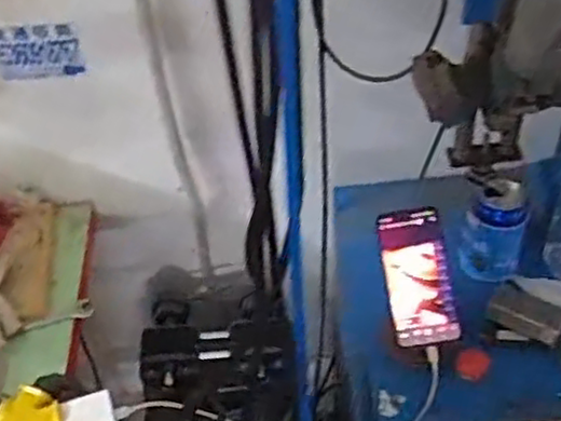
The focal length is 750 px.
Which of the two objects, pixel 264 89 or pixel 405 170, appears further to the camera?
pixel 405 170

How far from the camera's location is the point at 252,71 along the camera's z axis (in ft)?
1.533

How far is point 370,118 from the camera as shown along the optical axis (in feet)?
3.728

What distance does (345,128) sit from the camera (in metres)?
1.151

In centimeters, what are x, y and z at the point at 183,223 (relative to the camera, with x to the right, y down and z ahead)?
(-16.6, 2.3, 129.0)

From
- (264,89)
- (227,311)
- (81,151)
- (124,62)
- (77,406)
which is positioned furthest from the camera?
(227,311)

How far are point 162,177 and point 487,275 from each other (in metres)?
0.532

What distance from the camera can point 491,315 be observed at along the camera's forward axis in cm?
94.0

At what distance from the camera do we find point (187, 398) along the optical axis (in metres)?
1.203

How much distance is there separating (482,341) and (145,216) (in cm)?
60.5

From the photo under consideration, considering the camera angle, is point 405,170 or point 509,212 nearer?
point 509,212

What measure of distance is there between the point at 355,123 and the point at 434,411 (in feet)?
1.482

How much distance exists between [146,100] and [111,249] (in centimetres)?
31.2

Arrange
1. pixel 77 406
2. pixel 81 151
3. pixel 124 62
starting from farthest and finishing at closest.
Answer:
pixel 81 151 → pixel 124 62 → pixel 77 406

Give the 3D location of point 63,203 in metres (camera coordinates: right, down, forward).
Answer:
(-0.354, -0.011, 1.219)

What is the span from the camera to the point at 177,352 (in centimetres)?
125.1

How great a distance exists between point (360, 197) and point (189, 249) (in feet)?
1.170

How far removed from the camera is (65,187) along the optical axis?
120.4cm

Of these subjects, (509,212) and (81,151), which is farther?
(81,151)

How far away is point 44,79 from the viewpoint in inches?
42.00

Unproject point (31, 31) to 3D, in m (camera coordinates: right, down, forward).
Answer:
(-0.331, -0.237, 1.009)

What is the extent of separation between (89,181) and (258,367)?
414 millimetres

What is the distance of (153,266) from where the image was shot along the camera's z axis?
133.9 centimetres
